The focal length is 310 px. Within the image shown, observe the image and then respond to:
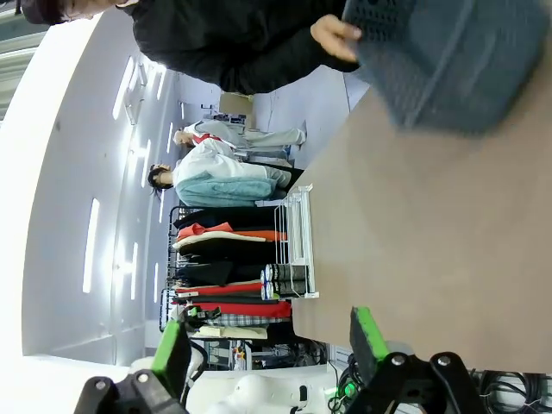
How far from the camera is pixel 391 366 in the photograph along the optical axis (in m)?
0.090

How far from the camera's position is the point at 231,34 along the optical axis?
0.642m

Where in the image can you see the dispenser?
(297, 228)
